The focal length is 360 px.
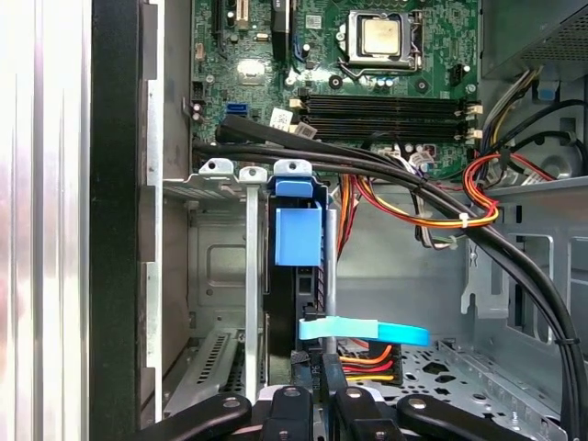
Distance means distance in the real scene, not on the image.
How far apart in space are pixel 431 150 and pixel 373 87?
72 millimetres

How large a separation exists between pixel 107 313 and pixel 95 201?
0.04 metres

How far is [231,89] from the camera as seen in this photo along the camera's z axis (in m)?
0.30

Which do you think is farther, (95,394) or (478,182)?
(478,182)

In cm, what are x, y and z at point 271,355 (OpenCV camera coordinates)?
(-1.1, 6.1, 16.9)

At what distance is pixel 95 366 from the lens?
0.14 metres

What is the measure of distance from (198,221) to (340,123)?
0.478 feet

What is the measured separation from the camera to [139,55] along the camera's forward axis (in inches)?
5.71

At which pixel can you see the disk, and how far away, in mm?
(296,277), 169 mm

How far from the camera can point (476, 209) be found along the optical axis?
285 mm

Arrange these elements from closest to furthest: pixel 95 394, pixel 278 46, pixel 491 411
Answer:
pixel 95 394 < pixel 491 411 < pixel 278 46

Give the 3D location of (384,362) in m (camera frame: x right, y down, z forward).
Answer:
(0.044, 0.066, 0.175)

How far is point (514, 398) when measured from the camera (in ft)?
0.71

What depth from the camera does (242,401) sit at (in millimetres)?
108

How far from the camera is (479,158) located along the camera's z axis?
0.940 ft

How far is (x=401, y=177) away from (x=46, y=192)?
29.5 cm

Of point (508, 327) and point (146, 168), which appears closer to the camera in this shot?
point (146, 168)

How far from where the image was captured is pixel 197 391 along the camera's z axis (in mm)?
196
